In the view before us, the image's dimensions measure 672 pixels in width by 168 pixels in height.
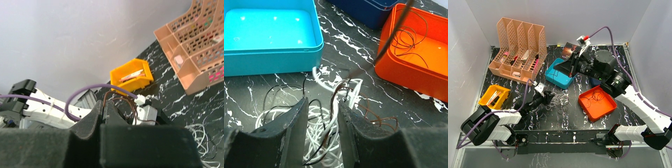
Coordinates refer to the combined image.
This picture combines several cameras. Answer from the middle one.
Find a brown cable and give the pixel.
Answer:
[394, 32]

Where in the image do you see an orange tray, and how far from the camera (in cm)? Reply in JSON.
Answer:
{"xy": [423, 80], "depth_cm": 28.0}

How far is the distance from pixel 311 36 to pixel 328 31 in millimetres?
47

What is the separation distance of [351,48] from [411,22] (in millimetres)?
178

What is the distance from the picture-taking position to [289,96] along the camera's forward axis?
0.244 meters

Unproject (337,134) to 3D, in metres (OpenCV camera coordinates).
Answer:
(0.001, 0.071, 0.213)

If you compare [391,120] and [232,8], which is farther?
[232,8]

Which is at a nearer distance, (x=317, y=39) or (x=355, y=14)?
(x=317, y=39)

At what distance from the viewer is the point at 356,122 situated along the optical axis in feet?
0.295

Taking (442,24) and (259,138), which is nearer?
(259,138)

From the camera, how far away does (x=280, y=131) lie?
0.069 meters

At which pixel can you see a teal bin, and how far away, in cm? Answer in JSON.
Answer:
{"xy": [262, 63], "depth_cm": 23.1}

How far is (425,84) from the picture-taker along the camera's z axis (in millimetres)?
284

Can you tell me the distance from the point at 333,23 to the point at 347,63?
0.406 feet

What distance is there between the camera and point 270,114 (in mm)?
222

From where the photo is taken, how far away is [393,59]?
265 millimetres

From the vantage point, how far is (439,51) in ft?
1.268

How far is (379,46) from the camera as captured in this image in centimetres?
35.0

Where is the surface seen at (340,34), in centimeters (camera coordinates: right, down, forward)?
(0.9, -11.4, 35.0)

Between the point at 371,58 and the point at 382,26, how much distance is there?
115 mm
